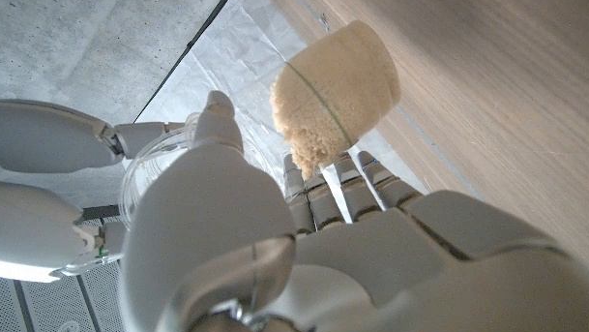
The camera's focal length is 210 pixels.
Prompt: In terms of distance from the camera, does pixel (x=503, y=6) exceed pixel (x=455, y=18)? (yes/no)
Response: No.

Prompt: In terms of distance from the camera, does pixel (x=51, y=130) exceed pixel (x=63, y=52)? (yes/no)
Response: No.

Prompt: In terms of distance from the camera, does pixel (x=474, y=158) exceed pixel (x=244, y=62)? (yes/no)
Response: No.

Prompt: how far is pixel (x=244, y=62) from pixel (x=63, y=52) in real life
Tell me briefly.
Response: The distance of pixel (x=63, y=52) from pixel (x=244, y=62) is about 60.1 centimeters.

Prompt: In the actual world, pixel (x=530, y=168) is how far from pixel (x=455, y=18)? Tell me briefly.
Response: Measured point to point, pixel (x=530, y=168) and pixel (x=455, y=18) are 13.3 centimeters apart.

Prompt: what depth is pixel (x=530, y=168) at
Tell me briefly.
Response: Pixel (x=530, y=168) sits 18.0 centimeters from the camera.

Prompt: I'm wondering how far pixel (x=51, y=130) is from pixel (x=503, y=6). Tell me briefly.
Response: The distance from pixel (x=503, y=6) to pixel (x=51, y=130) is 25.9 centimeters.

